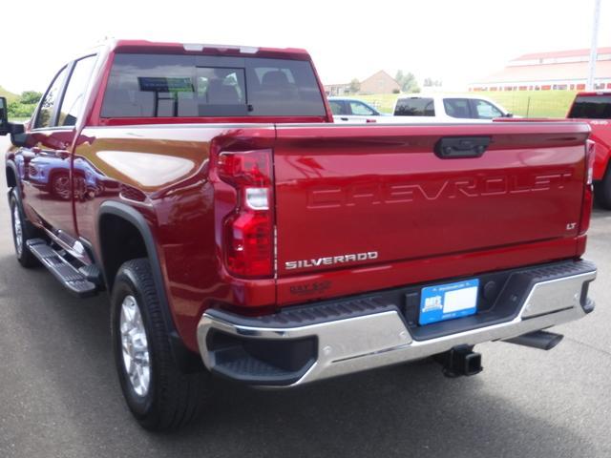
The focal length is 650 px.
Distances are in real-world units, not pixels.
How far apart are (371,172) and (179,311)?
1.02 metres

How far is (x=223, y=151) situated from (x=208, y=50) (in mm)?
2357

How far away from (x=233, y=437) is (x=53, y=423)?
0.94m

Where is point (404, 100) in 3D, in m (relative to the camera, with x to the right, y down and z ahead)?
(2.46, -3.19, 16.22)

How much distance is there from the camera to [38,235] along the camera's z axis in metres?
6.12

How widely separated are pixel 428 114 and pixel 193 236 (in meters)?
13.4

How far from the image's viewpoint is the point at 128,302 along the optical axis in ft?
11.1

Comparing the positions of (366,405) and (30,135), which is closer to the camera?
(366,405)

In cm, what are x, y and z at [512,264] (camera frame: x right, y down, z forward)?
(99, 17, 311)

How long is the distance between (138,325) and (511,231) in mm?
1875

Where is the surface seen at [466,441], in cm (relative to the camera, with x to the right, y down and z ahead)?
(78, 104, 318)

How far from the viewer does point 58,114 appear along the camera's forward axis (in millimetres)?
4926

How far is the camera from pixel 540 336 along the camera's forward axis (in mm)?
3328

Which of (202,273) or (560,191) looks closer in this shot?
(202,273)

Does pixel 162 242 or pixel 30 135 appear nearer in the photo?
pixel 162 242

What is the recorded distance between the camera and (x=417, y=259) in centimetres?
281

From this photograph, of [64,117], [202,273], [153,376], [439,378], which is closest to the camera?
[202,273]

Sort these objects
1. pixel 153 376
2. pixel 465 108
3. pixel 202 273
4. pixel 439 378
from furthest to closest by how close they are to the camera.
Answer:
1. pixel 465 108
2. pixel 439 378
3. pixel 153 376
4. pixel 202 273

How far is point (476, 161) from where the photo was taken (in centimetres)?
288

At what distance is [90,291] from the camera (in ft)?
13.1

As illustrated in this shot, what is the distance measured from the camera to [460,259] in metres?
2.93

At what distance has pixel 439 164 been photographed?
9.07 feet

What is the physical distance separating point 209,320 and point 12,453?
1.32 m
